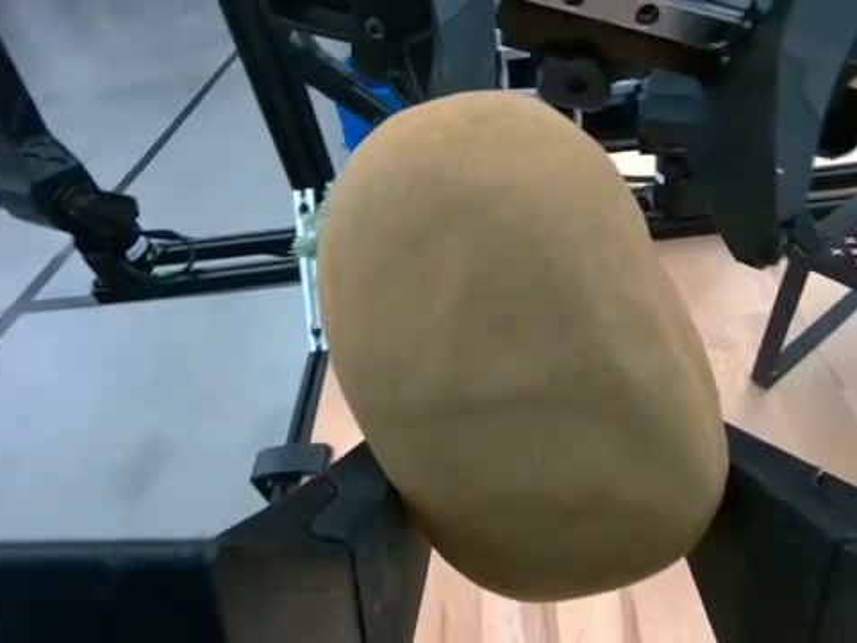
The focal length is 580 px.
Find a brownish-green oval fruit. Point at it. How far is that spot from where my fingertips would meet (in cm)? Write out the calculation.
Where the fingertips would meet: at (545, 424), depth ≈ 10.9 cm
Brownish-green oval fruit: at (520, 363), depth ≈ 6.9 cm
Forward = object depth − fingertip depth = 6.9 − 10.9 = -4.0 cm
Right of the fingertips ≈ -0.7 cm
Down from the fingertips ≈ -1.4 cm
Distance = √(forward² + right² + down²) = √((-4.0)² + (-0.7)² + (-1.4)²) = 4.3 cm
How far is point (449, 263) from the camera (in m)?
0.067
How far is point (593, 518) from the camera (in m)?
0.073
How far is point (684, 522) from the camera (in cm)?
7.2
